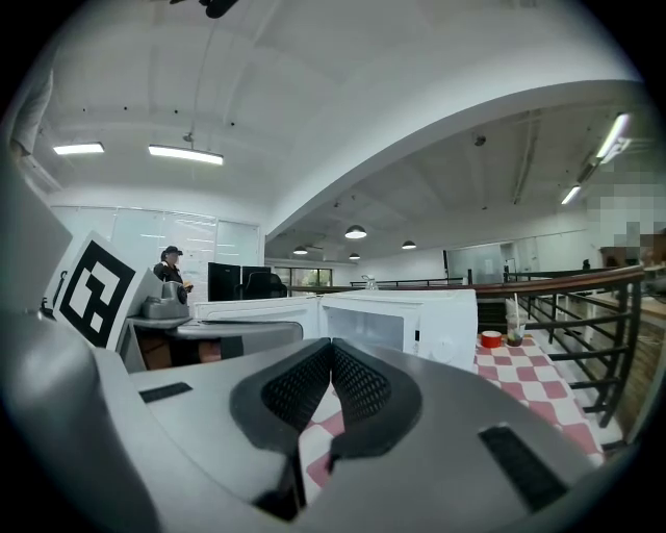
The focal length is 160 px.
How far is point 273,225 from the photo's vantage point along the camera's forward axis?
314.6 cm

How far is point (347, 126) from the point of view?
60.59 inches

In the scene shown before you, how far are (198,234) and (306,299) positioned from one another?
11.113 feet

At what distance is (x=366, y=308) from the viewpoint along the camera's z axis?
378mm

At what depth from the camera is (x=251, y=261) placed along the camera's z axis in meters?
3.229

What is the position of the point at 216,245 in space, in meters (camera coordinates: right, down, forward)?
(-2.417, -0.405, 2.772)

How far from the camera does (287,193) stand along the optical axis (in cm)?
271.9

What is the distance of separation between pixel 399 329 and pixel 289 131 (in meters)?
3.383

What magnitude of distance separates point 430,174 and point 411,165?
0.618m

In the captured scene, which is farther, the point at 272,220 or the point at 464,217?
the point at 464,217

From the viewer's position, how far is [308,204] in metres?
2.152

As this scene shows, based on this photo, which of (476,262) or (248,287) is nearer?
(248,287)

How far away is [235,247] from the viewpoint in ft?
9.933

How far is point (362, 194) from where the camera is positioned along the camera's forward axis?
388.2cm

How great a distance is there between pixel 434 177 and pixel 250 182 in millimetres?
4339

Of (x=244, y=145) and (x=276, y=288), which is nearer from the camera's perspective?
(x=276, y=288)

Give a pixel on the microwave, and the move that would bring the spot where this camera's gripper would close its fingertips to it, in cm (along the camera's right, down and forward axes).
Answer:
[438, 323], offset (18.3, 4.6, 12.2)

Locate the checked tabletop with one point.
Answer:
[536,380]

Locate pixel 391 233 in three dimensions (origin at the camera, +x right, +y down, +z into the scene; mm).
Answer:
(2196, -1202, 5783)
